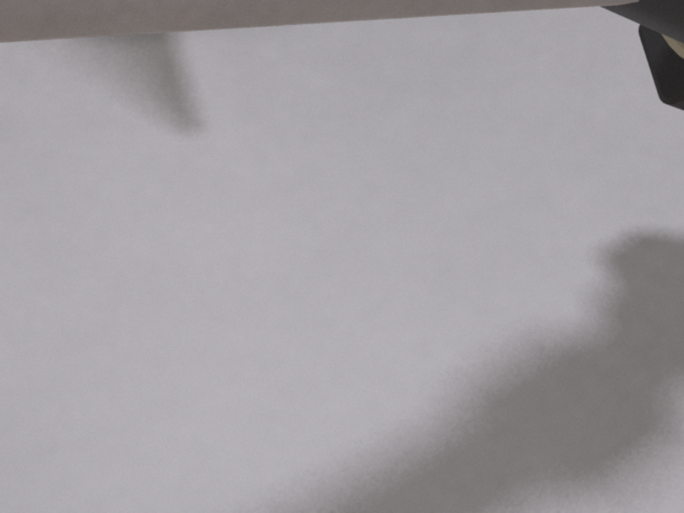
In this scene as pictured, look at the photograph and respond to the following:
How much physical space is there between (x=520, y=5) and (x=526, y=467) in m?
0.228

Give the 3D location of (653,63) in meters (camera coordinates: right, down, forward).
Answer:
(0.131, -0.081, 0.507)

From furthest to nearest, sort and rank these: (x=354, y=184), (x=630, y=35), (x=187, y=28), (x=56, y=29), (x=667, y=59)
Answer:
(x=630, y=35)
(x=354, y=184)
(x=667, y=59)
(x=187, y=28)
(x=56, y=29)

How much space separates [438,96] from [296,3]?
1.548 ft

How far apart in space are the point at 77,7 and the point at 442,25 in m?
0.602

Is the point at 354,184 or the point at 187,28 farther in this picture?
the point at 354,184

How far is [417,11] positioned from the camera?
306mm

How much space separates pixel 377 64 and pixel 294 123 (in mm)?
91

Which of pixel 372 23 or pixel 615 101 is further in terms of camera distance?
pixel 372 23

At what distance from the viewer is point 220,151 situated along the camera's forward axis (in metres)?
0.683

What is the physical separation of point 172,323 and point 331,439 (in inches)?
4.14

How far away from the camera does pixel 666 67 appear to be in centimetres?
50.4

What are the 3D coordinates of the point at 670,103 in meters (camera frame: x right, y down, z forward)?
(0.138, -0.064, 0.504)

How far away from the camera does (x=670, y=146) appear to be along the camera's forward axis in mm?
699

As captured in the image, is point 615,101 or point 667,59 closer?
point 667,59

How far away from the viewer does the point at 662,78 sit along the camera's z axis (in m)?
0.505

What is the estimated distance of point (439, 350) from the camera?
55.2 centimetres

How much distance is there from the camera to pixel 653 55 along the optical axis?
50.7 centimetres

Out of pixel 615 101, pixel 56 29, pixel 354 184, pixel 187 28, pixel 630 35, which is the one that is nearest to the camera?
pixel 56 29

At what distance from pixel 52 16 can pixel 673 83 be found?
0.330 metres

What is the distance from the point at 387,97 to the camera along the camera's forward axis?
737 millimetres

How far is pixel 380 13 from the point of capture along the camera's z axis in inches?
11.74

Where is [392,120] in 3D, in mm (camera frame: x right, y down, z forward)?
(30, -81, 715)
